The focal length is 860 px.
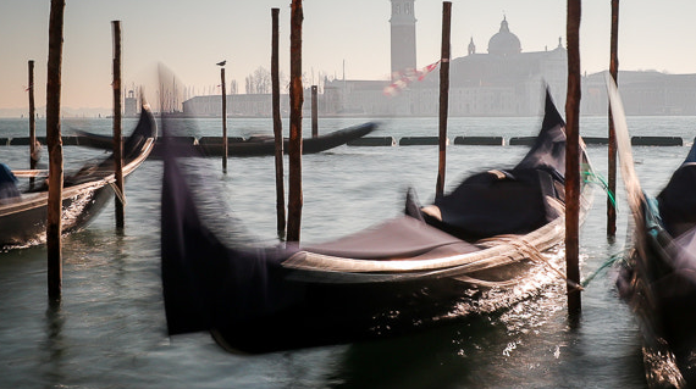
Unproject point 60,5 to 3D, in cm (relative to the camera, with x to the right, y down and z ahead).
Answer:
(-198, -132, 632)

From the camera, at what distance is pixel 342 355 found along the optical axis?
4.90 m

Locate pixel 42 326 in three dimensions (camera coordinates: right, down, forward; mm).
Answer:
(-1996, 874, 5946)

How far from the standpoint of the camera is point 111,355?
5.18m

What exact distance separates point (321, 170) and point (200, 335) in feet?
57.2

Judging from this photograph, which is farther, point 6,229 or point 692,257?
point 6,229

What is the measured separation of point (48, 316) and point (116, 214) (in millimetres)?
4962

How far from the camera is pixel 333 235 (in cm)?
1058

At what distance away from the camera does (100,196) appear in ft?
35.7

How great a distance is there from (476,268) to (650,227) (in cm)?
115

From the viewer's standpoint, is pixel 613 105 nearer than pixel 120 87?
Yes

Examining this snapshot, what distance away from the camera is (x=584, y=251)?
8659 millimetres

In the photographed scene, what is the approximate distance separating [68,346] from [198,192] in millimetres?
2337

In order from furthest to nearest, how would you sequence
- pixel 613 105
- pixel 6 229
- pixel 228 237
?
pixel 6 229 → pixel 613 105 → pixel 228 237

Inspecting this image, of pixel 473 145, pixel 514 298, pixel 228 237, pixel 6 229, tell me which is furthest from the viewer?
pixel 473 145

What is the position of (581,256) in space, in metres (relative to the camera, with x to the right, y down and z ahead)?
(2.29, 0.61, 8.21)

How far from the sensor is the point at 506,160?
2835 centimetres

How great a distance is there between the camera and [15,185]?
8737 mm

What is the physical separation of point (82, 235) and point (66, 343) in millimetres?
4986

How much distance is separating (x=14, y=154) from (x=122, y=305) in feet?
98.9

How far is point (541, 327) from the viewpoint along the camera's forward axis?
17.8ft

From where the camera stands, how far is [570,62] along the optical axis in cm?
545
